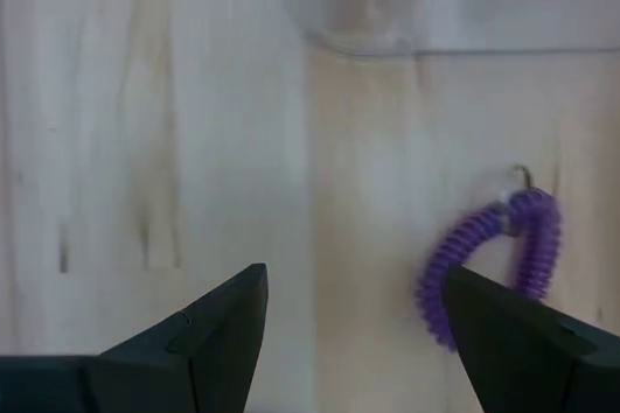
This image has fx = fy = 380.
1. Are you pointing at the purple spring keychain closely enough that the miss is under 2.5 centimeters?
No.
2. Project the fingertip-to-purple spring keychain vector onto the approach axis: how long is it? Reply in plain English.
It's 2.4 centimeters.
